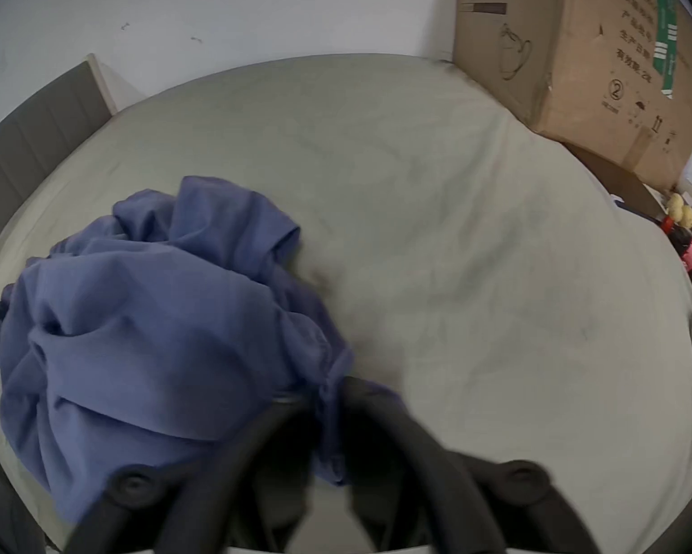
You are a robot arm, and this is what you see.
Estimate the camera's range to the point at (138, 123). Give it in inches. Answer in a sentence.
The depth is 17.2 inches.
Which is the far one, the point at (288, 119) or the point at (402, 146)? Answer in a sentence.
The point at (288, 119) is farther.
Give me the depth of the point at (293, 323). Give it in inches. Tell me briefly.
About 5.1 inches from the camera.
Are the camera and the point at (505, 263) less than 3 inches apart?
No
